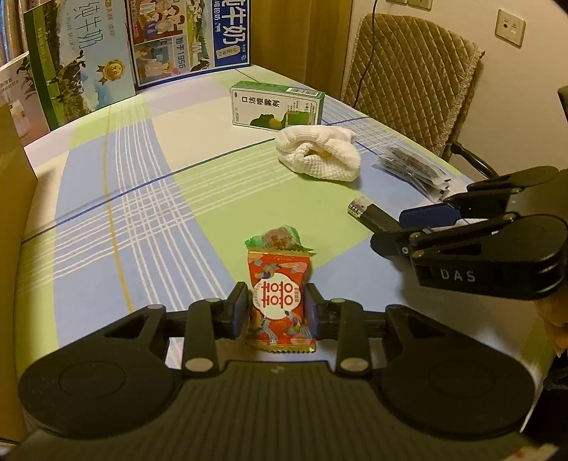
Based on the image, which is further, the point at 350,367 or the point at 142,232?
the point at 142,232

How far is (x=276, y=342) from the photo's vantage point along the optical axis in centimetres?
13.7

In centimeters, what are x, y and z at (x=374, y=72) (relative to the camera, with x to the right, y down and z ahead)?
(31.9, -49.6, 72.2)

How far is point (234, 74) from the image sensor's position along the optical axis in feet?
1.719

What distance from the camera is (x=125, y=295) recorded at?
0.165m

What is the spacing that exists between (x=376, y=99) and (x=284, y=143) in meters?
0.688

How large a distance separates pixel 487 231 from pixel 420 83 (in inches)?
28.54

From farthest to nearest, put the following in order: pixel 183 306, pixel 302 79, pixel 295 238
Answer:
pixel 302 79
pixel 295 238
pixel 183 306

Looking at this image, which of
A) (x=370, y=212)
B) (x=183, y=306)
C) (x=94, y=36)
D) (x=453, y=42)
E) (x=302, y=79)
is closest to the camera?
(x=183, y=306)

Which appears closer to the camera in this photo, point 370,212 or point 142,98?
point 370,212

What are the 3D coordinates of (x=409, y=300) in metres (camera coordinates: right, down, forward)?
(0.095, 0.055, 0.168)

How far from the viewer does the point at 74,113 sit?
0.383m

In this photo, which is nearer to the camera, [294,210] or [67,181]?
[294,210]

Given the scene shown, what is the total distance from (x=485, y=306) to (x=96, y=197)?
1.264ft

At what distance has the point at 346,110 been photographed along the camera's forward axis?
0.395 metres

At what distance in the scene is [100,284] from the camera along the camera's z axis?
16.9 cm

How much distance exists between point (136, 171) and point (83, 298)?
0.533 ft

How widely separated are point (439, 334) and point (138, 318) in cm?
10.4

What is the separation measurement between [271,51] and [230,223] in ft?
2.288

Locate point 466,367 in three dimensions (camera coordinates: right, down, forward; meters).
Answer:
(0.049, 0.037, 0.048)

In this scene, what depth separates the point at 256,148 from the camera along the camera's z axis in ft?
0.988

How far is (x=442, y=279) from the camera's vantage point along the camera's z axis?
10.8 cm

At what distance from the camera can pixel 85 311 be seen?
151mm
